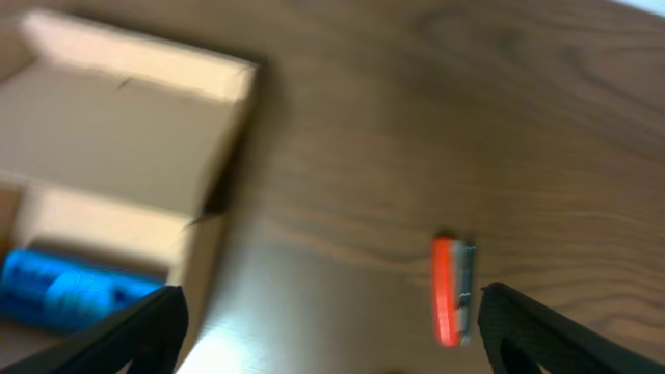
Input: For the box at (126, 103), what's the left/right correction for the gripper in centimetres?
Output: Roughly 18.0 centimetres left for the box at (126, 103).
Input: Vertically, in the tool's frame, how far is it from the tool tip's line to the box at (126, 103) in centimetres?
Output: I'd say 1.5 centimetres up.
Input: Estimate the camera's range to the box at (126, 103). [centimetres]
Output: It's 29.4 centimetres away.
